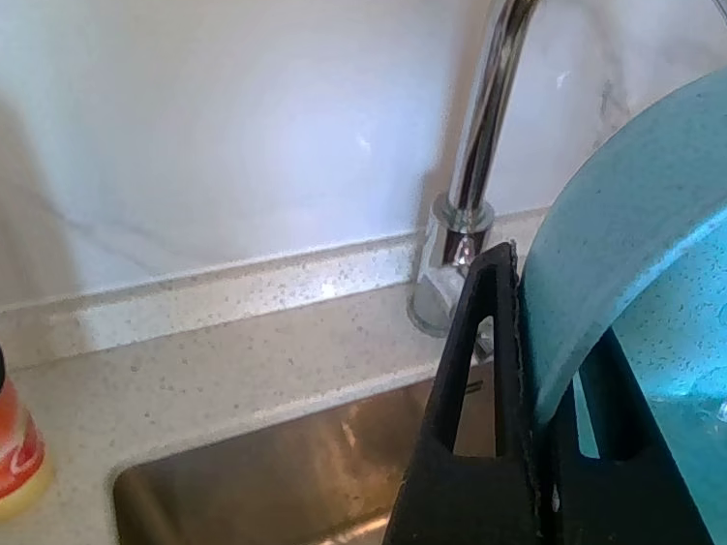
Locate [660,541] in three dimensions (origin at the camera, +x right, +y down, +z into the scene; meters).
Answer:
(0.034, 0.031, 0.067)

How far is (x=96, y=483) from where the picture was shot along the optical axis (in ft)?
1.309

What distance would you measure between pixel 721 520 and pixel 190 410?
360 millimetres

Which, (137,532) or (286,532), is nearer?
(137,532)

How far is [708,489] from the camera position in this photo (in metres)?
0.138

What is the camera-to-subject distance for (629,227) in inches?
3.22

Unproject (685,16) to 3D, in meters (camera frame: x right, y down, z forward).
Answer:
(0.249, -0.199, 0.459)

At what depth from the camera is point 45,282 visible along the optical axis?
0.404 metres

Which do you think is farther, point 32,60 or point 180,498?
point 180,498

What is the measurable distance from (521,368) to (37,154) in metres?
0.332

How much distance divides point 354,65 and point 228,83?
0.074 m

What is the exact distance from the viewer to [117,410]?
43.1 centimetres

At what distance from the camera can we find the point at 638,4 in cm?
43.4

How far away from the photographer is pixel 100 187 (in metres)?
0.379

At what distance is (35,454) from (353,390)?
0.194 m

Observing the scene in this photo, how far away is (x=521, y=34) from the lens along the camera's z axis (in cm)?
36.2
